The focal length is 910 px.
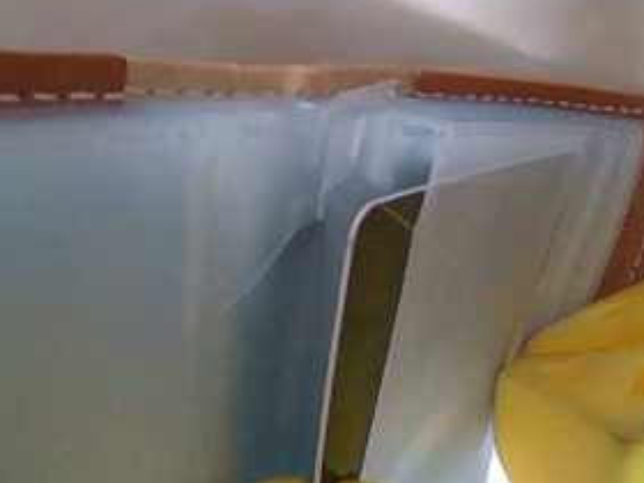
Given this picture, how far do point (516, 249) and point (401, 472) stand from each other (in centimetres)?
3.5

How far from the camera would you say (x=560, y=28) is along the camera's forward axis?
117 millimetres

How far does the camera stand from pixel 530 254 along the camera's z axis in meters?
0.128

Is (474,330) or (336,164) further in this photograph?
(474,330)

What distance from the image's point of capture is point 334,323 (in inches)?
4.27

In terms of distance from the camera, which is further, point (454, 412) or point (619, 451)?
point (454, 412)

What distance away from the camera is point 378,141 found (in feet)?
0.344

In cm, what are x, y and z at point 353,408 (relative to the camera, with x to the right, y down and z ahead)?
(0.4, 2.1, 11.5)

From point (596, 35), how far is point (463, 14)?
0.023 m

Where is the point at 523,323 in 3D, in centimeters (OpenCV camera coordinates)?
(2.9, 1.2, 13.2)

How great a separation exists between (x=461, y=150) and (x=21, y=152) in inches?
2.12

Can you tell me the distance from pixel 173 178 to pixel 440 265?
0.132 ft

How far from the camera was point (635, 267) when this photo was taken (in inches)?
5.57

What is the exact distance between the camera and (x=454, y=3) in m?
0.108

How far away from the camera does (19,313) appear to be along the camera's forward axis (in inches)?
3.33

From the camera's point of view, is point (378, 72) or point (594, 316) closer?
point (378, 72)

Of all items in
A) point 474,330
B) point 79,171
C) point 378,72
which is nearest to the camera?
point 79,171

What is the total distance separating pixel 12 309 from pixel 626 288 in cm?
9.2

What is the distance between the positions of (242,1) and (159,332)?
0.117 ft

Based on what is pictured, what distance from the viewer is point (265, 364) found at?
10.6 cm

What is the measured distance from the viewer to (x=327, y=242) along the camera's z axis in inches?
4.18

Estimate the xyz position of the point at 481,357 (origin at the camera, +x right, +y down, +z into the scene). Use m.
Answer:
(0.022, 0.016, 0.128)

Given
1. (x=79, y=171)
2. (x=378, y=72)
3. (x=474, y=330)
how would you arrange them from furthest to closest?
(x=474, y=330)
(x=378, y=72)
(x=79, y=171)
